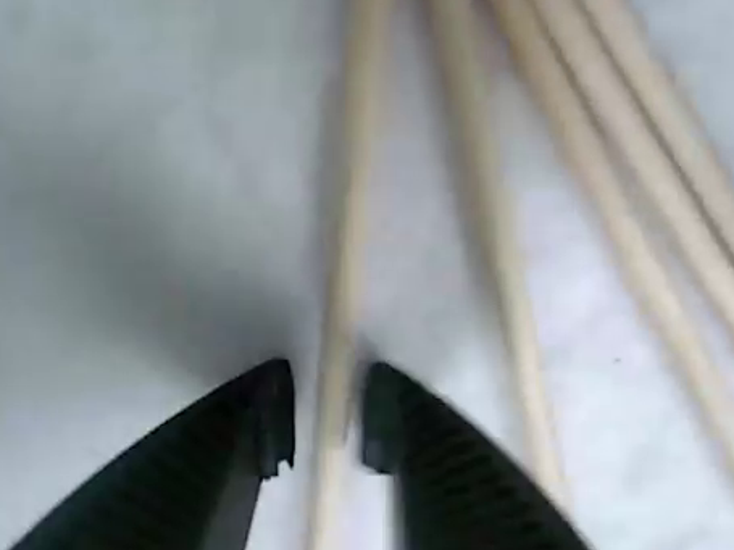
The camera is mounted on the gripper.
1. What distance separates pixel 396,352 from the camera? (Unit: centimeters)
About 13.5 cm.
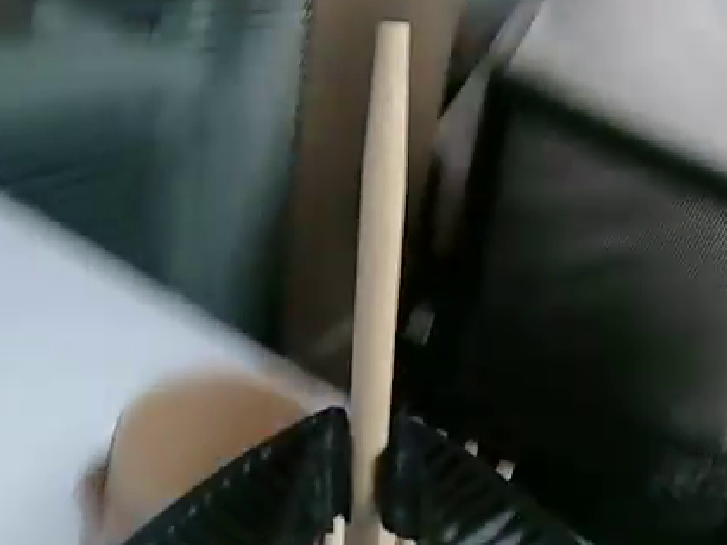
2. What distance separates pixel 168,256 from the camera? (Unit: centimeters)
About 113.8 cm.
